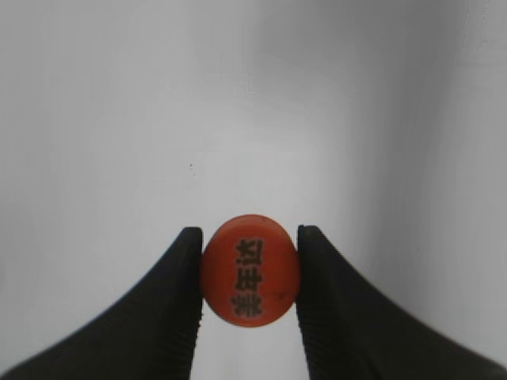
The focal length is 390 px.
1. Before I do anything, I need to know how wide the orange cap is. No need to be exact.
3 cm.
